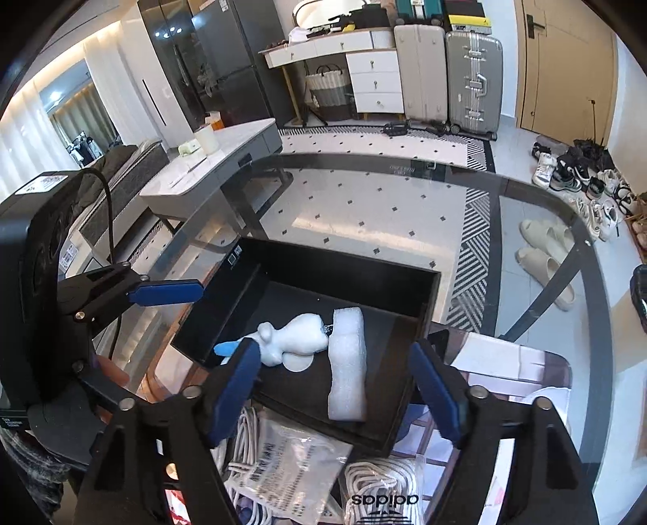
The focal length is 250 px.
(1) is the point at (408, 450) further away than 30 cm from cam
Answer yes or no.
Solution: no
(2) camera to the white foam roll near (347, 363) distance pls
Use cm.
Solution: 17.0 cm
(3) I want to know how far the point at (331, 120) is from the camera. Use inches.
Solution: 65.5 in
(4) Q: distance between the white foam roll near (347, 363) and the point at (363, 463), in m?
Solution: 0.076 m
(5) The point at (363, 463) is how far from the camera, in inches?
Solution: 5.4 in
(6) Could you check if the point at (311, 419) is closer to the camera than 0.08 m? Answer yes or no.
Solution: no
